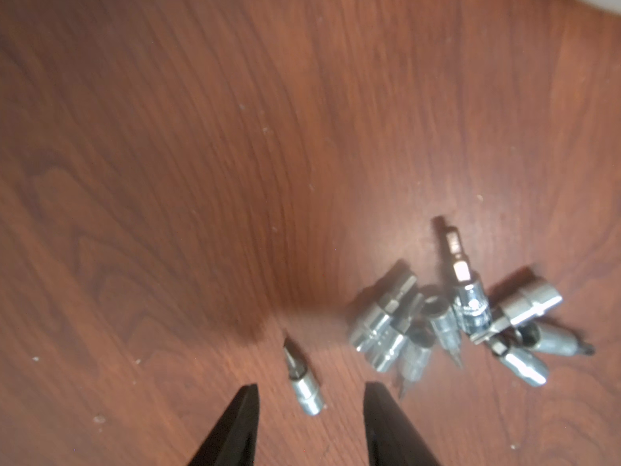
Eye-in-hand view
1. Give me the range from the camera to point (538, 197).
3.6 in
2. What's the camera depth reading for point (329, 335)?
4.4 in
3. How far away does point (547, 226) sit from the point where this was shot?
3.7 in
